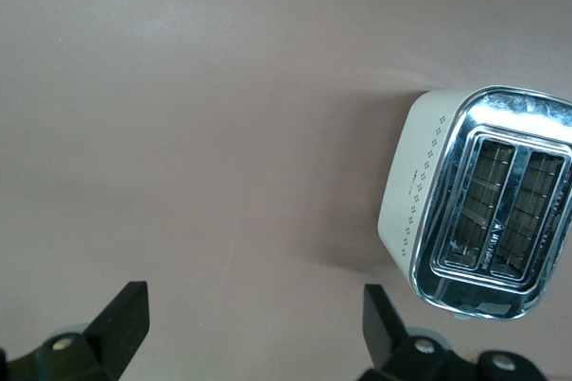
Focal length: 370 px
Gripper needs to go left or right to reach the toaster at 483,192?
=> right
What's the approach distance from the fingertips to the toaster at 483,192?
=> 9.1 in
